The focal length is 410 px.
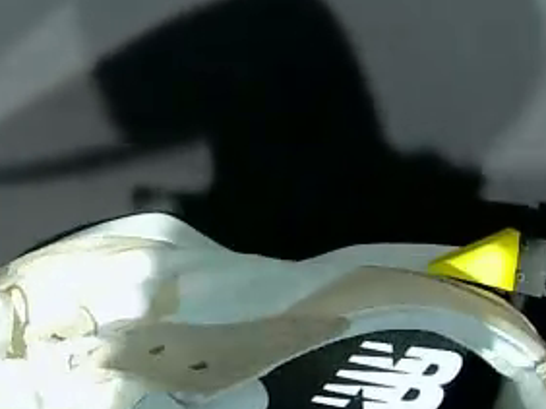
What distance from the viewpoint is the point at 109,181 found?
7.69 inches

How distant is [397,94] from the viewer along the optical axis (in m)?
0.18

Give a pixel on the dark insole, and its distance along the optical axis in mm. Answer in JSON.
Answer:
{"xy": [386, 388], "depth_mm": 146}

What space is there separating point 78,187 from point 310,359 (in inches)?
5.64

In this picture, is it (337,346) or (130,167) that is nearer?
(337,346)

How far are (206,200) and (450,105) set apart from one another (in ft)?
0.42

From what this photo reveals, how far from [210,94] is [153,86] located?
0.03m

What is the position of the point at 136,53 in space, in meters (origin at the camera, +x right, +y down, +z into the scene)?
(-0.062, -0.079, 0.191)

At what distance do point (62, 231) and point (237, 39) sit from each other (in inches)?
5.35

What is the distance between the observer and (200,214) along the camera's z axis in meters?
0.19

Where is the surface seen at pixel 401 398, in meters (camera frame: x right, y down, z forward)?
(0.056, 0.070, 0.145)

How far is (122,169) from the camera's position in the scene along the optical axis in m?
0.19

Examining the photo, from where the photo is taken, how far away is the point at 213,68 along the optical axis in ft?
0.62

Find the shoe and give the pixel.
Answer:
(297, 318)

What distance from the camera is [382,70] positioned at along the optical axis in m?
0.18

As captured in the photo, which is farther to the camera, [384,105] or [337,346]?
[384,105]

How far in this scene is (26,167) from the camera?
199 mm

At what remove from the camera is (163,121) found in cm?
19.2
